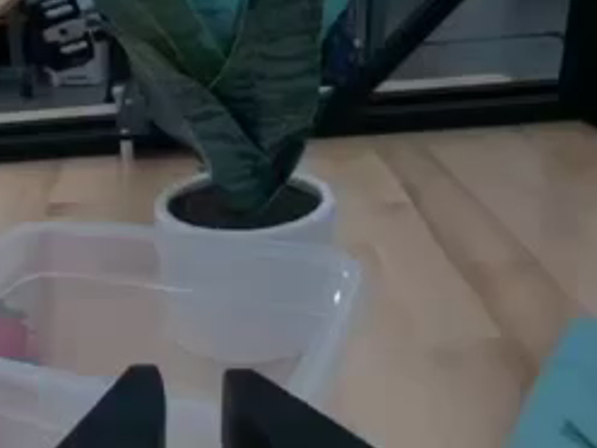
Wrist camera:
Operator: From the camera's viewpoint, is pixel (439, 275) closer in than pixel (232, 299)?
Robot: No.
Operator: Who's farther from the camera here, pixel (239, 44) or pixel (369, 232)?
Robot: Pixel (369, 232) is further away.
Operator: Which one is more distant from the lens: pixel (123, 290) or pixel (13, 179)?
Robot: It would be pixel (13, 179).
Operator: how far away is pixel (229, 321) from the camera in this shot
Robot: That's 37.3cm.
